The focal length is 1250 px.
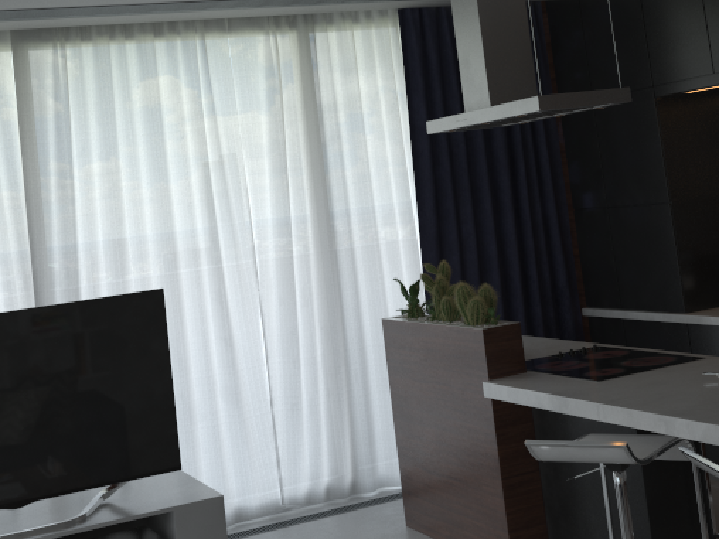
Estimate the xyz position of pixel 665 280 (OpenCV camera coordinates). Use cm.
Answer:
(158, 6, 647)

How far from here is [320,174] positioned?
670 centimetres

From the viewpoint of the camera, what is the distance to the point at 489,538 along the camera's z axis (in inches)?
210

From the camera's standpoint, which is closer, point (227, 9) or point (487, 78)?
point (487, 78)

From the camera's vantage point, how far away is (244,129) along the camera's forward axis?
6.57 m

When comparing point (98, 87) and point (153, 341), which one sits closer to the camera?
point (153, 341)

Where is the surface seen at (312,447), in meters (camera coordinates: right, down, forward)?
(-0.24, 0.90, 6.74)

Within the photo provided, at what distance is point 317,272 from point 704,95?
7.37ft

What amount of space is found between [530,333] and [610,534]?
274 cm

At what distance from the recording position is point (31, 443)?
16.1 feet

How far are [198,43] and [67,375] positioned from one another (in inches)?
86.9

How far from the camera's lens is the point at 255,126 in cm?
658

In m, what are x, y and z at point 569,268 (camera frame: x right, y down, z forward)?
(1.22, -0.01, 7.27)

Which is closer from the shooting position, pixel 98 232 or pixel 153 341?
pixel 153 341

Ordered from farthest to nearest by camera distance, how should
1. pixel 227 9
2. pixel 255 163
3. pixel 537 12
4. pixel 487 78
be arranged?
pixel 537 12 > pixel 255 163 > pixel 227 9 > pixel 487 78

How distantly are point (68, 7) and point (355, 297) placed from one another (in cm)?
221

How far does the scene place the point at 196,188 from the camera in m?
6.51

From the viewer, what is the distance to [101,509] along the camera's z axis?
501cm

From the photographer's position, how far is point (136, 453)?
5.05m

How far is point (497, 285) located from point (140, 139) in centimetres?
211

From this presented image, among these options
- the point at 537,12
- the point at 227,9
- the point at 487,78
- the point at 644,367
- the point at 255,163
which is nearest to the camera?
the point at 644,367

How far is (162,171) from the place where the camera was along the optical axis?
20.9 feet

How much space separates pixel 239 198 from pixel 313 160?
0.45 meters
